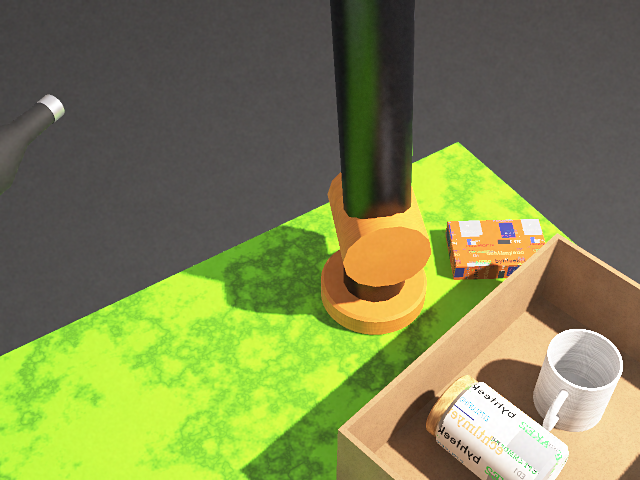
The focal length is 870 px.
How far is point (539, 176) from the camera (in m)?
2.426
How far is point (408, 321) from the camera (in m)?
1.145
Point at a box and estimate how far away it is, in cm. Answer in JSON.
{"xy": [491, 246], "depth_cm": 121.1}
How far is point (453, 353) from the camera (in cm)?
104.0
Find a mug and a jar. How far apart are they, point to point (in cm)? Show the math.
Mug: pixel (582, 369), depth ≈ 108.3 cm
Jar: pixel (493, 434), depth ≈ 94.8 cm
Difference across the image ≈ 14.7 cm
Depth difference = 108.3 − 94.8 = 13.5 cm
Distance = √(difference across the image² + depth difference²) = √(14.7² + 13.5²) = 20.0 cm
